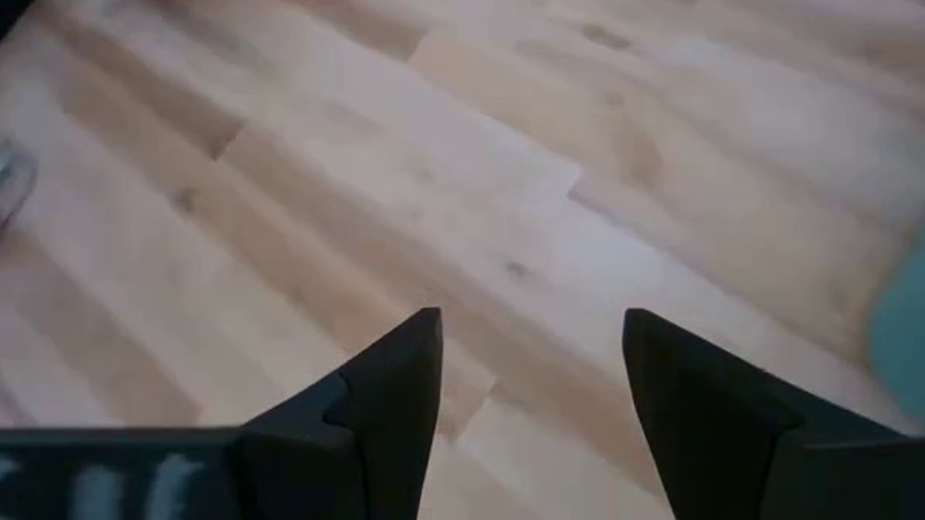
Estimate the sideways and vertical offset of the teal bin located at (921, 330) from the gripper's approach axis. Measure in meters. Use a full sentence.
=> To line the gripper up with the teal bin located at (921, 330) in its own frame, it should move 0.171 m to the right and 0.050 m down.
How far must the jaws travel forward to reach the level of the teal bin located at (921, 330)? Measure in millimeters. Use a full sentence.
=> Ignoring sideways offset, the teal bin located at (921, 330) is ahead of the fingertips along the tool axis by 86 mm.
